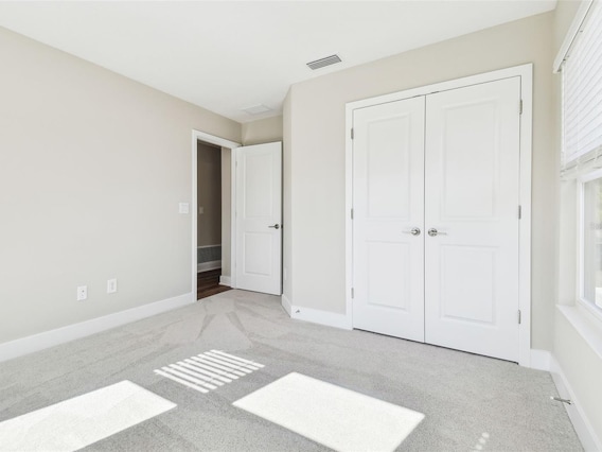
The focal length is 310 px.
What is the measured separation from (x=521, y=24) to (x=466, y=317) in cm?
215

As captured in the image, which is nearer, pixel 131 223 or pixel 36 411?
pixel 36 411

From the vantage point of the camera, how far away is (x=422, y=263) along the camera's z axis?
2609 mm

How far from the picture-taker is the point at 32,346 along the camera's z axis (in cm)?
234

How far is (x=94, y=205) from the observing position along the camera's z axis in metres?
2.77

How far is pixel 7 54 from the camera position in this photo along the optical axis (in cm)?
221

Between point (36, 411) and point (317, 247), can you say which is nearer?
point (36, 411)

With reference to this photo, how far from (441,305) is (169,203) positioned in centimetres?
293

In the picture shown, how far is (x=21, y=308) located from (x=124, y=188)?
4.25 feet

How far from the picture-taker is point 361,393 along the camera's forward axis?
6.11 ft

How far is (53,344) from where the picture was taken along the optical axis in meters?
2.46

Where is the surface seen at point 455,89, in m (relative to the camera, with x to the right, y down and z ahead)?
(1.19, -1.06, 2.46)

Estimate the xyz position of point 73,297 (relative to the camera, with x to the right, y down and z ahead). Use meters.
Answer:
(-1.98, 0.62, 2.62)

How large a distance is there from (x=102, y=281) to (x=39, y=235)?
67 cm

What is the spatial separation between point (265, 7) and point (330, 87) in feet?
3.60

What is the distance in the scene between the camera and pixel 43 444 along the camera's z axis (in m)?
1.38

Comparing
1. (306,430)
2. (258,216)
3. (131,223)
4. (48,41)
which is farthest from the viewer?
(258,216)

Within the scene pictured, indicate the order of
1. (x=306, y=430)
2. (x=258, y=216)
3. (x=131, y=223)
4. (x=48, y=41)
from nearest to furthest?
(x=306, y=430), (x=48, y=41), (x=131, y=223), (x=258, y=216)

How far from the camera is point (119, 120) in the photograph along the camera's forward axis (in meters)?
2.97

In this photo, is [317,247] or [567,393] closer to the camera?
[567,393]

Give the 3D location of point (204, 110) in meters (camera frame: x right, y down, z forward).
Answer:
(-1.24, -1.47, 3.92)

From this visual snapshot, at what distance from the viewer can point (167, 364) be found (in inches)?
85.7

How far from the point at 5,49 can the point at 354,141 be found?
2.79 m
